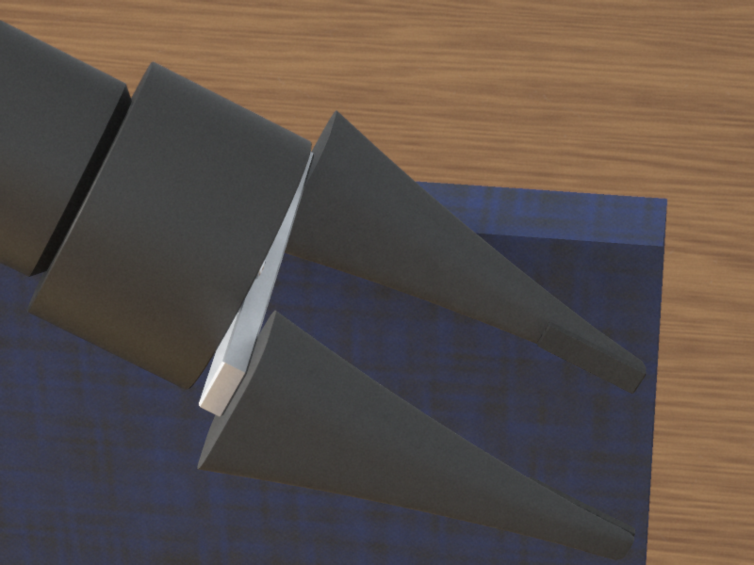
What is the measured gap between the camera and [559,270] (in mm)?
766

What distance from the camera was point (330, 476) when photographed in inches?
25.56

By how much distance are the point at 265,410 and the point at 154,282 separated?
47 mm

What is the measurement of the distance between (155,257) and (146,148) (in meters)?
0.025

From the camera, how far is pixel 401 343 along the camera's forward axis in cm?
78.9

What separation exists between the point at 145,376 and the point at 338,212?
10.4 centimetres

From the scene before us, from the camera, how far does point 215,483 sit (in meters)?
0.831

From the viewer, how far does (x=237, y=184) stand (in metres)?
0.667

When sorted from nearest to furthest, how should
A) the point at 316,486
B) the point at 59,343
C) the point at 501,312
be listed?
the point at 316,486
the point at 501,312
the point at 59,343

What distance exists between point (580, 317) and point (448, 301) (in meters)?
0.034

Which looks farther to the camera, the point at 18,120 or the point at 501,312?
the point at 501,312

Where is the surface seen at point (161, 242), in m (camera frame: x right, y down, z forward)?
(-0.048, -0.009, 0.662)

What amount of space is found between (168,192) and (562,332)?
4.86 inches

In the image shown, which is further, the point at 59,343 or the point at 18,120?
the point at 59,343

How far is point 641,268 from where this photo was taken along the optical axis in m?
0.762

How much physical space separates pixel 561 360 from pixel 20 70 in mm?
186

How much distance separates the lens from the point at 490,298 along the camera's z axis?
0.737 metres

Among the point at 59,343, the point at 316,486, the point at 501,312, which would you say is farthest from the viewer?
the point at 59,343

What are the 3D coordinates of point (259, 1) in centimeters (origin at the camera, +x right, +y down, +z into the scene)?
(-10.3, -24.7, 260.3)

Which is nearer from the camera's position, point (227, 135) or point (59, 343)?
point (227, 135)

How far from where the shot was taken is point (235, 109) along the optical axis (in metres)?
0.684

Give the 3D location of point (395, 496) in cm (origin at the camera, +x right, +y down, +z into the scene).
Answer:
(0.4, 4.7, 65.5)

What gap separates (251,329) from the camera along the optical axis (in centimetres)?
66.2
